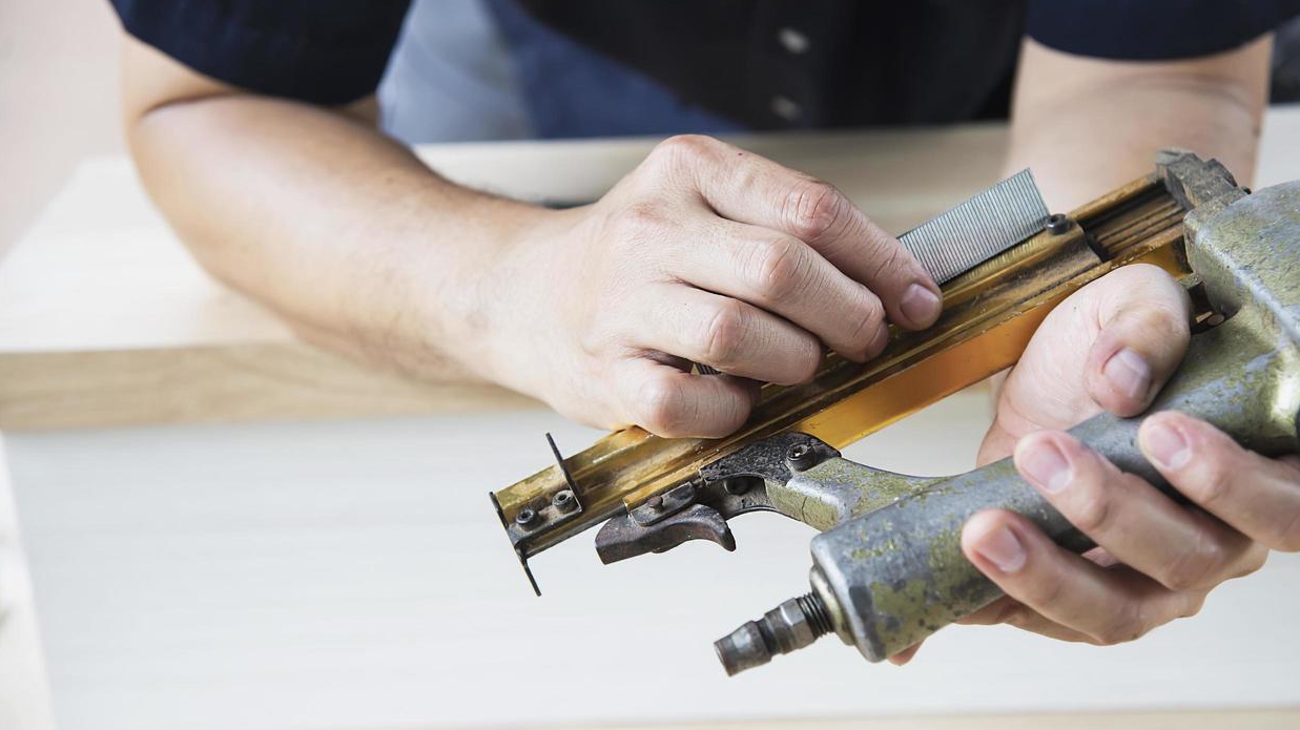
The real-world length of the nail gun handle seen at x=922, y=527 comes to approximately 5.7 inches.
